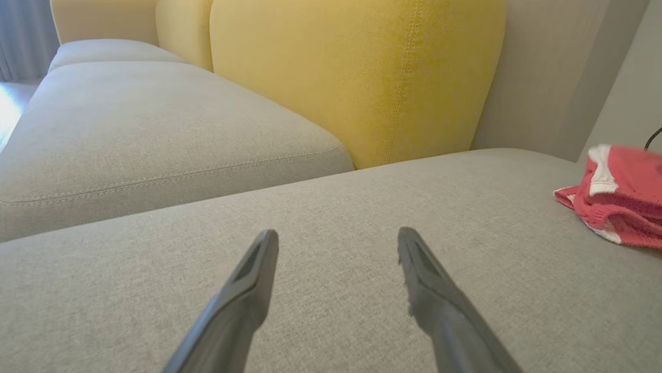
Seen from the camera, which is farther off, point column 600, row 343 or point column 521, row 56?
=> Point column 521, row 56.
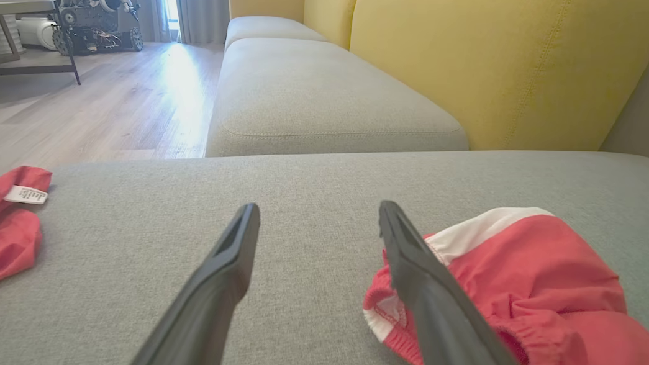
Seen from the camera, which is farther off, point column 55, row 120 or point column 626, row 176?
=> Point column 55, row 120.
